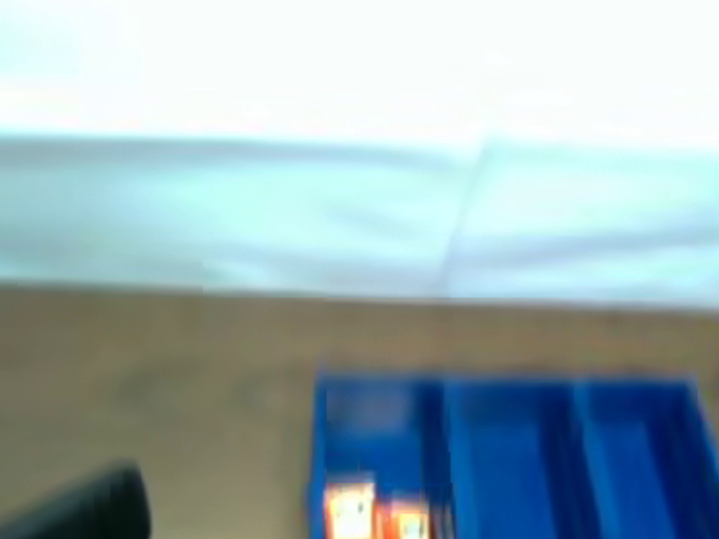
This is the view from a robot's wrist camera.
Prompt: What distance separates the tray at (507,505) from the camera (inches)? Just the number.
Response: 18.7

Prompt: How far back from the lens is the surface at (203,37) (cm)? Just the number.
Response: 37.6

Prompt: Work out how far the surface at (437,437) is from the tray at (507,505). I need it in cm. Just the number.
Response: 8.7

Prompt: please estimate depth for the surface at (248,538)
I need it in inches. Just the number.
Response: 17.8

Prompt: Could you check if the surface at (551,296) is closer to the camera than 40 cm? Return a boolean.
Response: false

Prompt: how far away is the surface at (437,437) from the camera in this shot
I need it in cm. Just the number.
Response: 45.4

